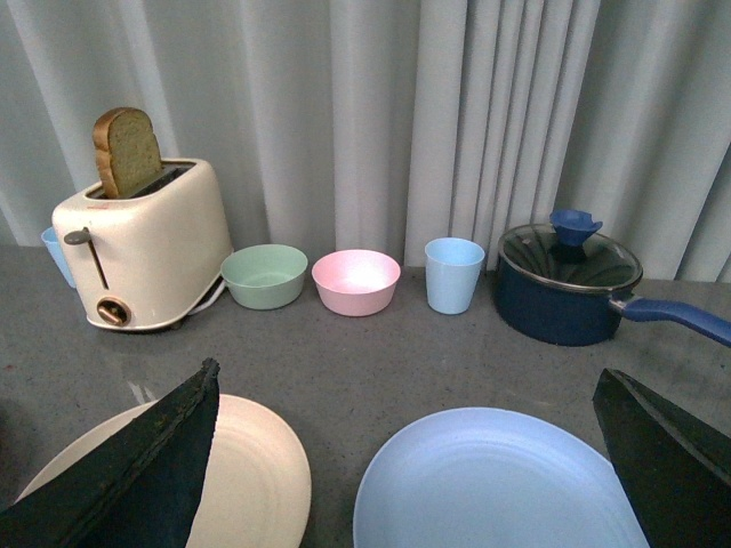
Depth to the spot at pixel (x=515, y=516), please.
The spot at pixel (x=515, y=516) sits 35.8 centimetres from the camera.
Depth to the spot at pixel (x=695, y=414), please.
The spot at pixel (x=695, y=414) sits 45.8 centimetres from the camera.
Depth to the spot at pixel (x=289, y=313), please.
The spot at pixel (x=289, y=313) sits 59.8 centimetres from the camera.
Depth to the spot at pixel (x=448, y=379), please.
The spot at pixel (x=448, y=379) sits 49.7 centimetres from the camera.
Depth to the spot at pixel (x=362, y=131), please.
The spot at pixel (x=362, y=131) sits 59.7 centimetres from the camera.
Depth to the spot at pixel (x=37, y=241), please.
The spot at pixel (x=37, y=241) sits 76.3 centimetres from the camera.
